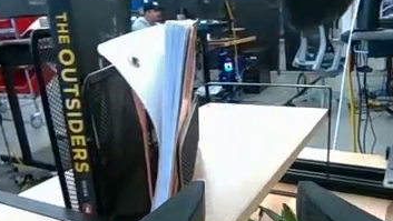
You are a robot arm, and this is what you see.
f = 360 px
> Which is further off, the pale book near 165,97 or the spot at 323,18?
The pale book near 165,97, by depth.
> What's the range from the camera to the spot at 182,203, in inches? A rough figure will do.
The camera is 3 inches from the spot at 182,203.
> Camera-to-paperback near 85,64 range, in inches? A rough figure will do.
Approximately 9 inches.
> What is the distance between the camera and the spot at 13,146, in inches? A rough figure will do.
118 inches or so.
